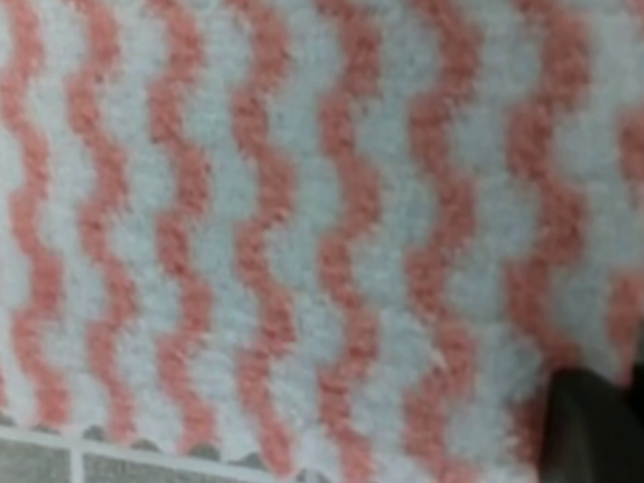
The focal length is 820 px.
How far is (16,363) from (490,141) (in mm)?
96

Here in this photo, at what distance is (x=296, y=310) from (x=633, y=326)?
5.0 centimetres

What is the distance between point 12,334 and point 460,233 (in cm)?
8.6

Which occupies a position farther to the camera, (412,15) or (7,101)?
(7,101)

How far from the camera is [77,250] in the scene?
14.4 cm

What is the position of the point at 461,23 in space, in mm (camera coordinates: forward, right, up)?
(117, 20, 31)

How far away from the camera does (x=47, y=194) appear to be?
14.4 centimetres

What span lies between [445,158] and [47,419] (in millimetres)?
89

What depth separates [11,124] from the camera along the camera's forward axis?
0.144m

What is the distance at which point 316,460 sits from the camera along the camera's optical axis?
0.137 meters

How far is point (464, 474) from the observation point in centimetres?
12.8

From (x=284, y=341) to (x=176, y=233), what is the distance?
0.026 metres

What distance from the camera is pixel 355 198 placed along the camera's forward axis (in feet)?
0.415

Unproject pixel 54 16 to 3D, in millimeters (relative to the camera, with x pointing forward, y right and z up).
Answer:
(137, -45, 38)

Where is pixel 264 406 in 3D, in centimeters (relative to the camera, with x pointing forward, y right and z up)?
(13.8, -1.0, -2.8)

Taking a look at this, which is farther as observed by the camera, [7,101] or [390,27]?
[7,101]

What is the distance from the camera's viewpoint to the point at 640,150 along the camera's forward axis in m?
0.113

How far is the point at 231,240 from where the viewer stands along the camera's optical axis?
0.134 meters

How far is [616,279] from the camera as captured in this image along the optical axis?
117mm
